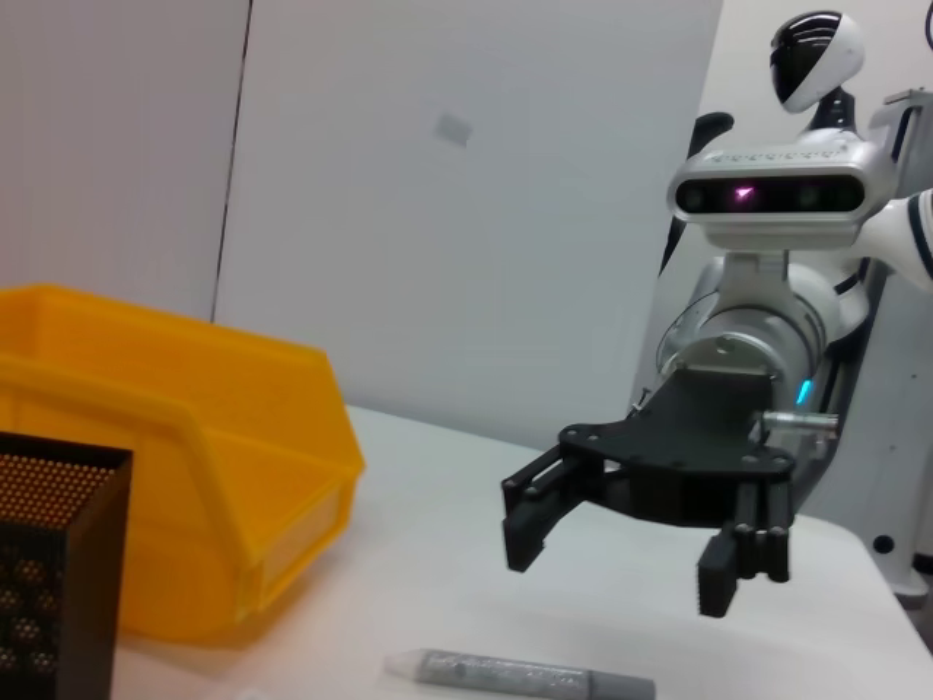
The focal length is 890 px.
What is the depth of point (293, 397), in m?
0.50
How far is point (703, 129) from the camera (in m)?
2.01
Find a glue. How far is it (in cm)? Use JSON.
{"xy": [518, 673], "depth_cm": 42.2}
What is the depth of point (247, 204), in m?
0.82
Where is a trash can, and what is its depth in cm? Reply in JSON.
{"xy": [175, 468], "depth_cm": 38.0}
